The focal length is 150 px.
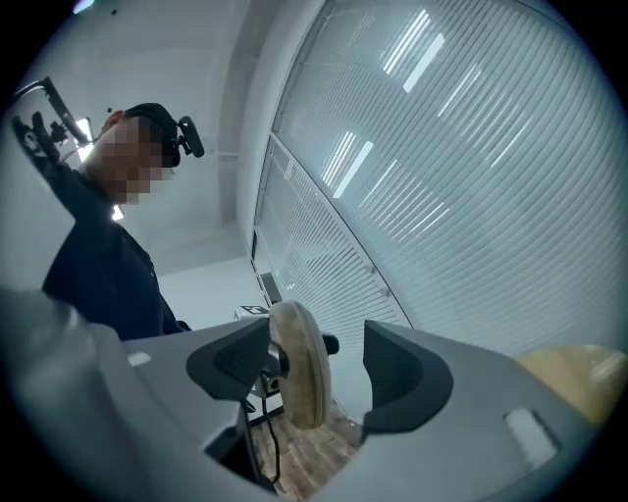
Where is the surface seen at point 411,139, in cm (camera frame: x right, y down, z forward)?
(26.6, -30.8, 31.7)

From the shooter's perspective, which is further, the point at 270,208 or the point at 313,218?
the point at 270,208

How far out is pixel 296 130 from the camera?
2.448ft

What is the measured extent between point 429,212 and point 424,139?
0.652ft

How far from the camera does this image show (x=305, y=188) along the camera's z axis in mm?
802

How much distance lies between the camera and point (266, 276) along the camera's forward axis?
2570 mm

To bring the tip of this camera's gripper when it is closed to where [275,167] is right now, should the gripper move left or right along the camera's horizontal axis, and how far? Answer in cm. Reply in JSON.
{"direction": "left", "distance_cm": 32.0}

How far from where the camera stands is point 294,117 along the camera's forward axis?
72.6cm

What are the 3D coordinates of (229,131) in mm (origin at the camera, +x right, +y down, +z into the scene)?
(-1134, -1542, 1477)

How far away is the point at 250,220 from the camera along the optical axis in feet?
5.923

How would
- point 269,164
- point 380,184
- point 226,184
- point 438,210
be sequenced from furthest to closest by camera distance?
point 226,184 > point 269,164 > point 380,184 > point 438,210

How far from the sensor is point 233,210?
2625 mm

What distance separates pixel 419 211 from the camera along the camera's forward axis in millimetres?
361

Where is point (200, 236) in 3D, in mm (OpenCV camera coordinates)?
(-2190, -249, 2413)

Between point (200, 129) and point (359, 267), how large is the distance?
2.291 meters

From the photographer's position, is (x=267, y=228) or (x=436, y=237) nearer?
(x=436, y=237)

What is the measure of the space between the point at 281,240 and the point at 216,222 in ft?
7.232

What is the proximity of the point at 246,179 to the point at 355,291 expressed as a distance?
175.5cm

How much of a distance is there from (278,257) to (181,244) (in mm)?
2248

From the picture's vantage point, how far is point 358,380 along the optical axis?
75.3cm

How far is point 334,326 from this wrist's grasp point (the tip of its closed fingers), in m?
0.863

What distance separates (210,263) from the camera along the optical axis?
2.279 meters

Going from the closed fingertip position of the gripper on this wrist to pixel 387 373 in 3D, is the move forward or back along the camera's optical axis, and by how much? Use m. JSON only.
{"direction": "back", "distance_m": 0.048}

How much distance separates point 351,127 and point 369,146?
121 mm

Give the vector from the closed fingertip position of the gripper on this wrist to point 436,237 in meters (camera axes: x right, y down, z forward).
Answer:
(0.330, -0.086, 0.231)

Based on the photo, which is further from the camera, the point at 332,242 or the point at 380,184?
the point at 332,242

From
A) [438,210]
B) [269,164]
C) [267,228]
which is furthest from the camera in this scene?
[267,228]
